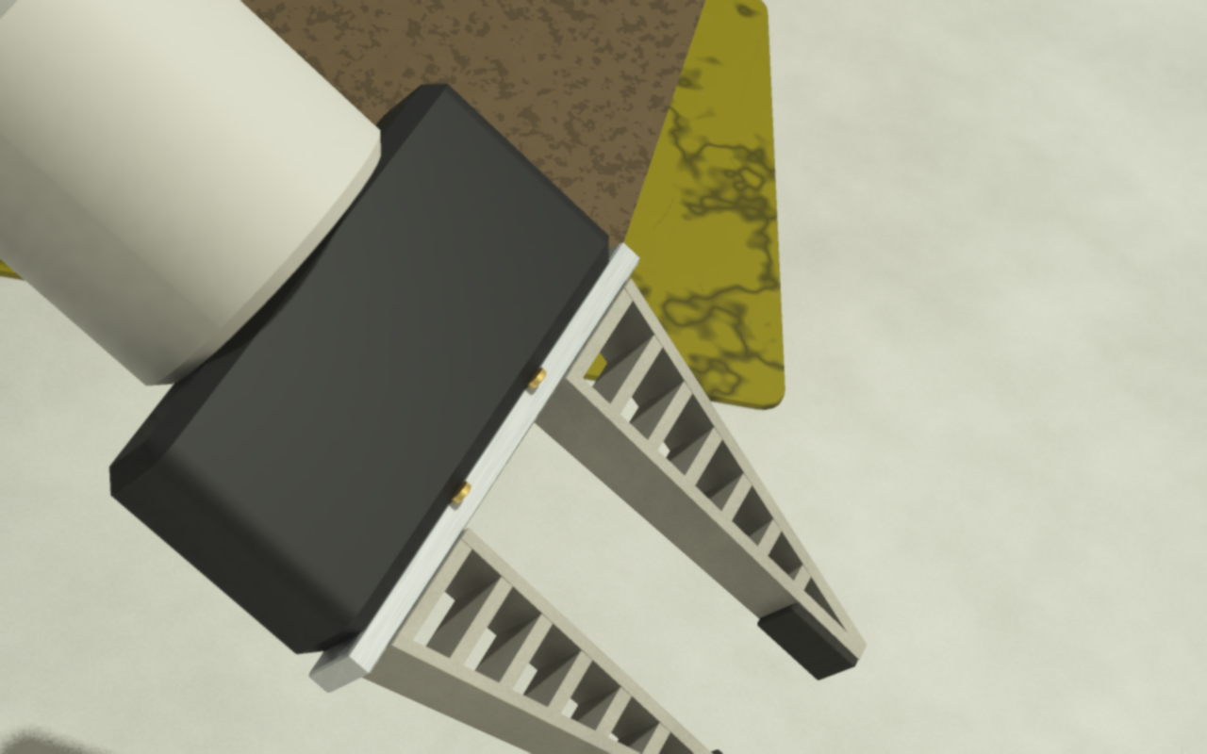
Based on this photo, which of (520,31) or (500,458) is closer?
(500,458)

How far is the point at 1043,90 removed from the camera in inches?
38.18

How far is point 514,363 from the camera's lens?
544 millimetres

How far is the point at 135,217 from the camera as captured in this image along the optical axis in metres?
0.495

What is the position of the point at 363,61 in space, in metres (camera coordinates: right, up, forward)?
(-0.068, 0.090, 0.749)

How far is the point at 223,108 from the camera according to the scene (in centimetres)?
49.8

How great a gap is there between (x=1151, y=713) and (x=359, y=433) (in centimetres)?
34.4

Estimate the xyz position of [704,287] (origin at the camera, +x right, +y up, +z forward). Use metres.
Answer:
(0.033, 0.029, 0.850)

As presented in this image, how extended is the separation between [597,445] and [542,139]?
212 millimetres

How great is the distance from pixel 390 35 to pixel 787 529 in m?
0.231

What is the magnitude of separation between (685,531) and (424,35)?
221mm

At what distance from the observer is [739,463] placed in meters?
0.575

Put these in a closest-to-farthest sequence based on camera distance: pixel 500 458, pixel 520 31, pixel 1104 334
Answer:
1. pixel 500 458
2. pixel 520 31
3. pixel 1104 334

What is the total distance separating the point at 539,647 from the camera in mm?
542

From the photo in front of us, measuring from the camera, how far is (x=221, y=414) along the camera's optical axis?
501 mm

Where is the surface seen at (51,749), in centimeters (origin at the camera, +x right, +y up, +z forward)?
(-14.2, -9.6, 67.7)

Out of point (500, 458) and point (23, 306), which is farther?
point (23, 306)

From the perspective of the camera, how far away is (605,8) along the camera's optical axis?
725 millimetres

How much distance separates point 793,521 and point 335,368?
29.9 cm

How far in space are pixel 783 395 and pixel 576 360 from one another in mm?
274

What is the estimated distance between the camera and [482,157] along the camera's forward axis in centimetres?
55.7

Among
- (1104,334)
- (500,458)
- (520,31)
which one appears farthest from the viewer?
(1104,334)
